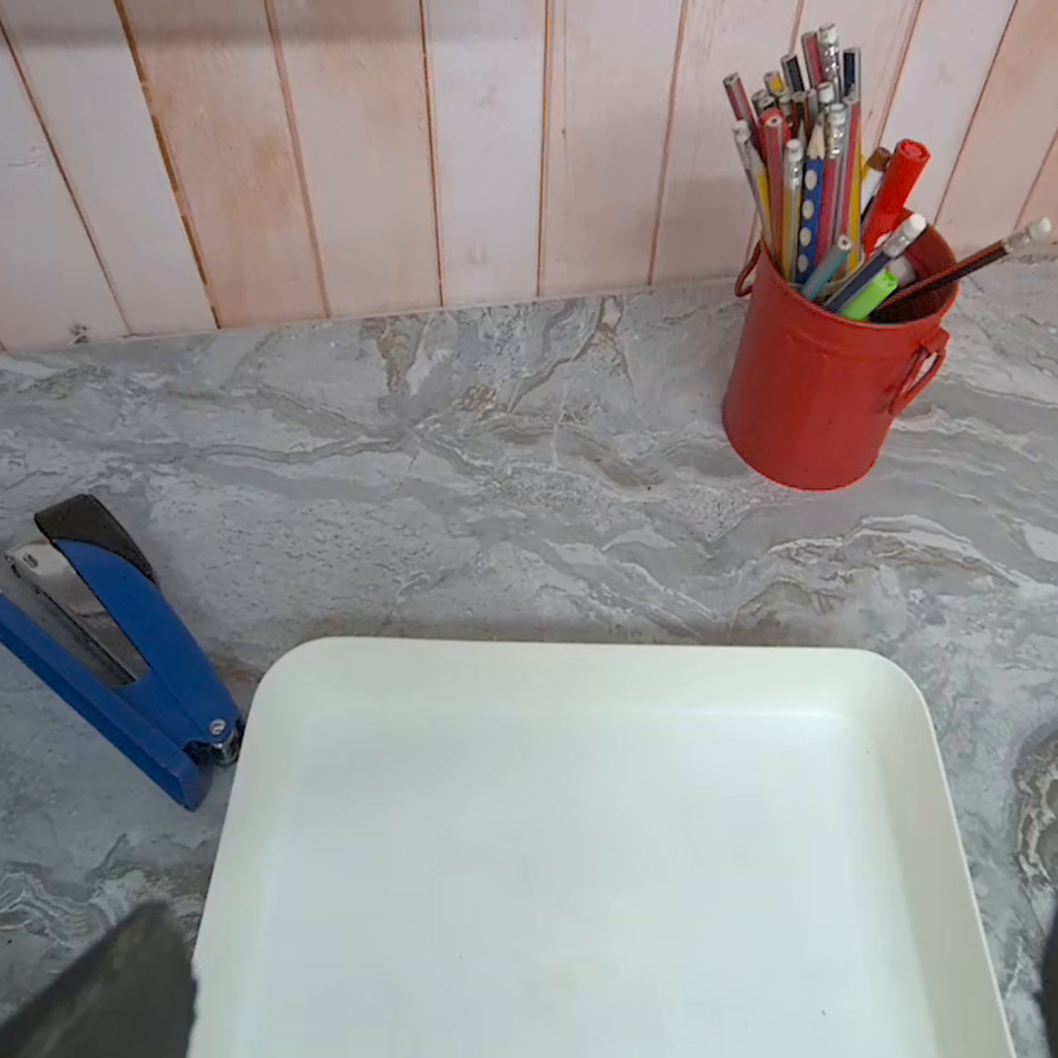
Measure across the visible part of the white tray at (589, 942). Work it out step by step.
Real size ~ 27.1 cm
Opposite edges: (203, 915), (977, 915)
Size in pixels = 977 - 203 = 774 px
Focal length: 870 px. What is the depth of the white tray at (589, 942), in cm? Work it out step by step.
Depth = focal length * real size / size in pixels = 870 * 27.1 / 774 = 30.5 cm
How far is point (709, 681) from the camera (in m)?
0.370
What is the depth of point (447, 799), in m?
0.348
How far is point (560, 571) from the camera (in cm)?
42.1
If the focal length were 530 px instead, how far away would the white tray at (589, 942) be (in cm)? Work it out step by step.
Depth = focal length * real size / size in pixels = 530 * 27.1 / 774 = 18.6 cm
